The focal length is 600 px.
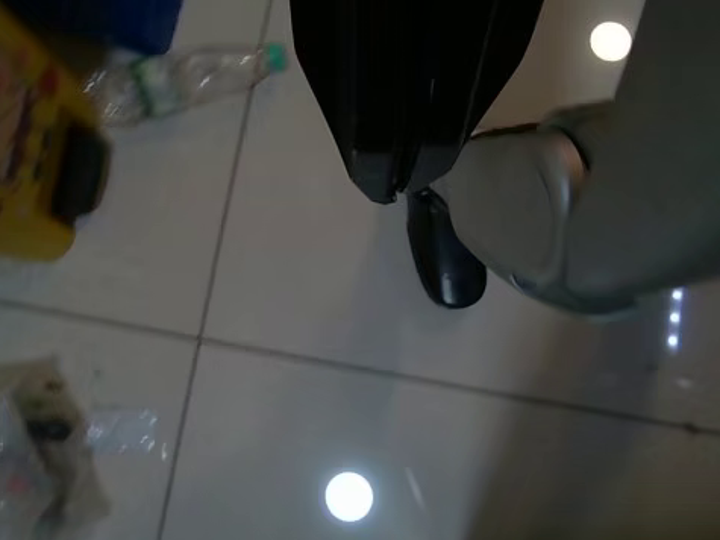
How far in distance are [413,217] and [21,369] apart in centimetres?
42.4

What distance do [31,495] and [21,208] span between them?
25.9 centimetres

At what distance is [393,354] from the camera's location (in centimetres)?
61.3

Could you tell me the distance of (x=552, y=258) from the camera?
10.88 inches

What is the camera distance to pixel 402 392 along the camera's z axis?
609mm

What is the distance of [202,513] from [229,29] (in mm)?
501

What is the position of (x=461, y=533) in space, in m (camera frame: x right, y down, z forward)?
(0.103, 0.266, 0.616)

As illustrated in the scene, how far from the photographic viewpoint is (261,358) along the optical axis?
611 mm

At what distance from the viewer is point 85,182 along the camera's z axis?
0.59m

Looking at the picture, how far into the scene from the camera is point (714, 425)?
623 mm

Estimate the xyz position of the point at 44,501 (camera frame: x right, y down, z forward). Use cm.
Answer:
(-29.0, 21.3, 54.7)

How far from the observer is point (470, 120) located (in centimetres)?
8.1

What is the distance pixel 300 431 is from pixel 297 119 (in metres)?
0.32

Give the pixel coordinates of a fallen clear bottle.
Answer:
[184,75]

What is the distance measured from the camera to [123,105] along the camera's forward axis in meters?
0.60
